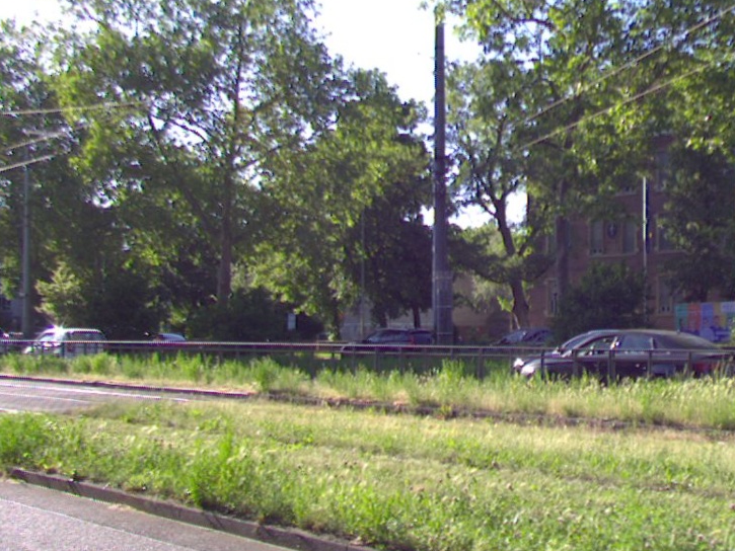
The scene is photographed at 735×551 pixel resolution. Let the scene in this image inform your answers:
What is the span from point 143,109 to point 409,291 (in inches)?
787

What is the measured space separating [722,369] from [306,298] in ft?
190

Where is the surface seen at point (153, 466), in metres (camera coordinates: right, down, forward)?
(-1.84, 1.64, 9.23)

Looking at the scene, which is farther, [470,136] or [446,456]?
[470,136]

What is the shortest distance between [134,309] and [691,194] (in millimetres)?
29311

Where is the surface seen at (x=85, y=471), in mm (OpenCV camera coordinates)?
(-2496, 1735, 9583)

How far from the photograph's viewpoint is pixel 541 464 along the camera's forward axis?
9688 mm

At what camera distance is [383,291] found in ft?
188

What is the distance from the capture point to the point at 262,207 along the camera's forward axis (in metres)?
41.6

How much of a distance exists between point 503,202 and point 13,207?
98.2ft

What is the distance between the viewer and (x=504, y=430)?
42.8 feet

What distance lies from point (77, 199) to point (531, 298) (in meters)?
37.0

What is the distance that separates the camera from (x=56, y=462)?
33.6ft

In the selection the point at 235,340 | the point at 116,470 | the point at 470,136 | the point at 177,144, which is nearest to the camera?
the point at 116,470

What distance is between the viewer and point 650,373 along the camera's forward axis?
14421mm

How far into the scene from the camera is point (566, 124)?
94.9ft

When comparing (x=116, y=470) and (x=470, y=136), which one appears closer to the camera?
(x=116, y=470)

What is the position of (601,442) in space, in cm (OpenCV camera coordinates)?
(281, 194, 1180)

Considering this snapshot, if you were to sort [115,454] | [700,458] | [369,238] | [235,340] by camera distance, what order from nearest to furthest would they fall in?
[700,458] → [115,454] → [235,340] → [369,238]

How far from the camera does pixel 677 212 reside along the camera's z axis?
5417cm

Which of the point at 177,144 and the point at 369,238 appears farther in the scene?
the point at 369,238

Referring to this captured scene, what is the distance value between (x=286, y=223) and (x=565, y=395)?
27.9 meters

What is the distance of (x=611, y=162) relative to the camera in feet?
87.7
